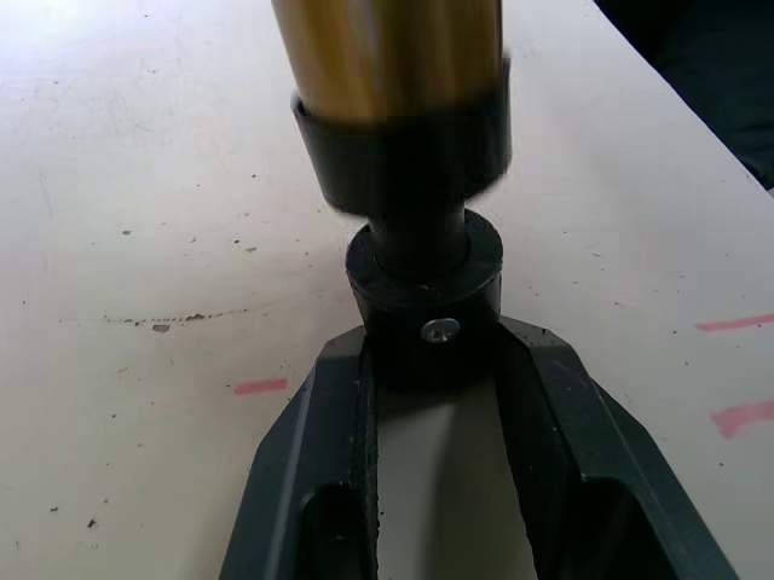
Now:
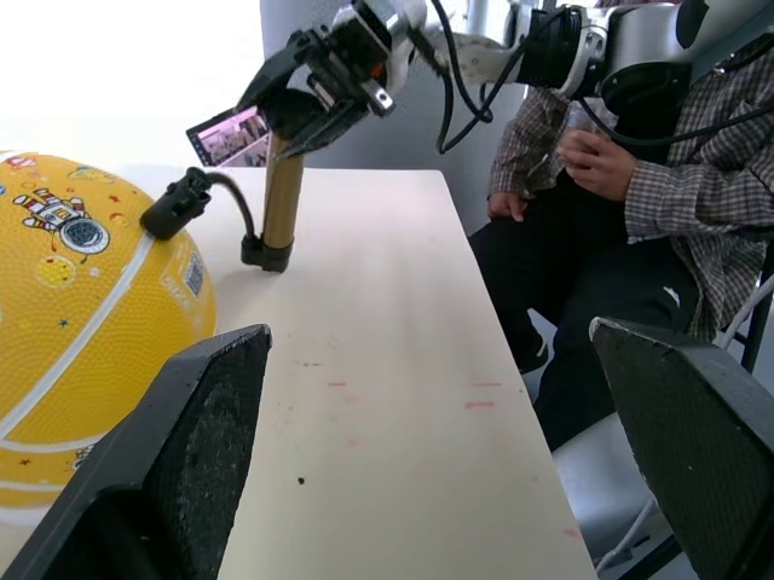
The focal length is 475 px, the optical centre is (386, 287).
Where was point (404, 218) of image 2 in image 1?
out of view
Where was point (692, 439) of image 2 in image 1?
on the gripper
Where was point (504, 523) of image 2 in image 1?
out of view
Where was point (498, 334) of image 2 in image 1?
[682, 133]
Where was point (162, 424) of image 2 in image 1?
on the gripper
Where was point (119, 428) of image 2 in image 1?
on the gripper
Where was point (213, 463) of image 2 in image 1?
on the gripper
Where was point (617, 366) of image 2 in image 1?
on the gripper
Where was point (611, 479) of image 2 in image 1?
out of view
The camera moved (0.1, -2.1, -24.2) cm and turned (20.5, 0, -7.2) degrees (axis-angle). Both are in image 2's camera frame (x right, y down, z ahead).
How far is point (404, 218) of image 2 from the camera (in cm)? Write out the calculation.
In image 1: out of view, so can't triangulate
Depth by eye ≈ 57.8 cm
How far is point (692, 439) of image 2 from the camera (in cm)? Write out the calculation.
In image 1: it moves with the camera, so can't triangulate
Depth by eye ≈ 7.0 cm
